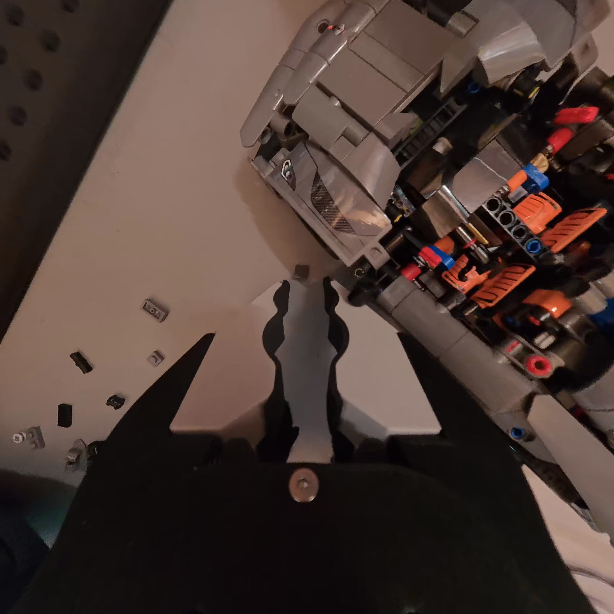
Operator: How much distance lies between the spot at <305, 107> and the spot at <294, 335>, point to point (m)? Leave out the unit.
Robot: 0.115
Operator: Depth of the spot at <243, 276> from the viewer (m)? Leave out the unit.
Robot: 0.162
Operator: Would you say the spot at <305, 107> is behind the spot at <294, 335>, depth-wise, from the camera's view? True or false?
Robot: false
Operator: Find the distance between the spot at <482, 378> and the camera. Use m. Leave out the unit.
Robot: 0.086
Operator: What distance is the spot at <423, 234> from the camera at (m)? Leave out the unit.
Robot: 0.110
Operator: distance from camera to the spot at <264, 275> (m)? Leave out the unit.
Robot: 0.161
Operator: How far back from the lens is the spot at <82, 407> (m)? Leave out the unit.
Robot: 0.184
